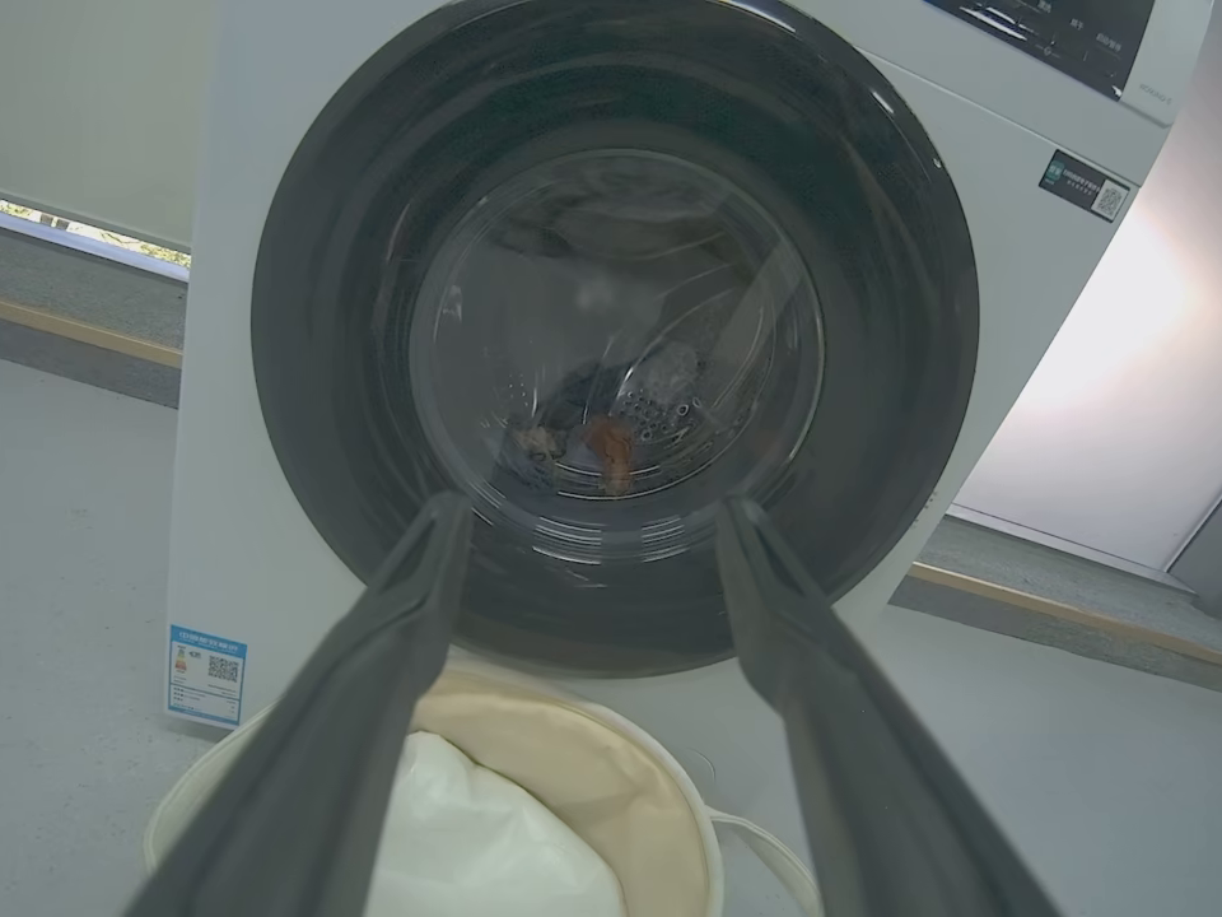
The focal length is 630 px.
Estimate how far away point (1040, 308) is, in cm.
43.2
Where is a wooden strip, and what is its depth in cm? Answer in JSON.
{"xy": [134, 345], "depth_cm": 109.2}
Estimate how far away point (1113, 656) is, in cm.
139.2
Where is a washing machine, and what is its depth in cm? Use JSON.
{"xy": [648, 256], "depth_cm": 44.8}
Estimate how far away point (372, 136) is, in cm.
36.2
